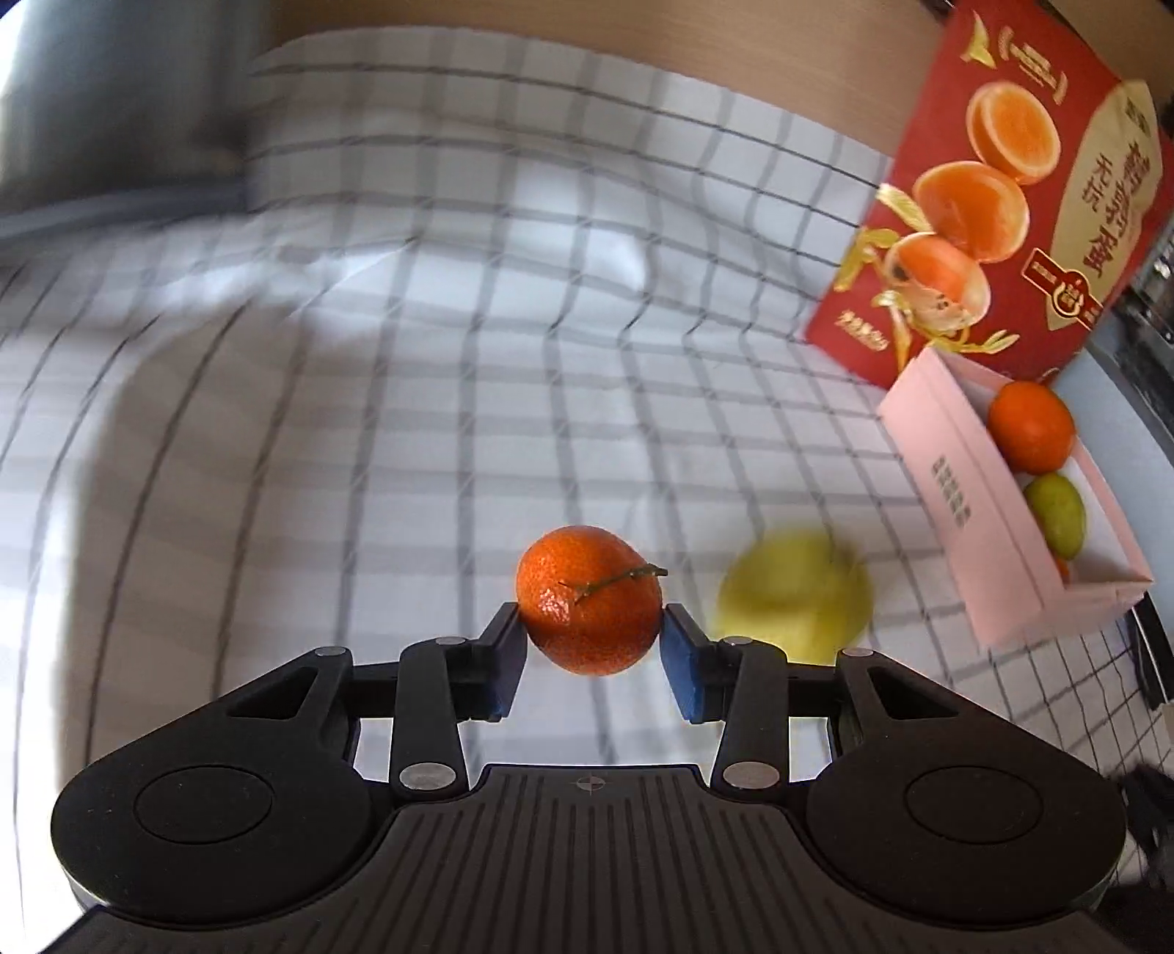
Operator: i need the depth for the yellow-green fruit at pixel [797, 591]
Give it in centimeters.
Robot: It's 17.9 centimeters away.
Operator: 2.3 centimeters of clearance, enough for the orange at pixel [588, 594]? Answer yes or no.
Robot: No.
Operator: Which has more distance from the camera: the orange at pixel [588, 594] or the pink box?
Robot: The pink box is farther.
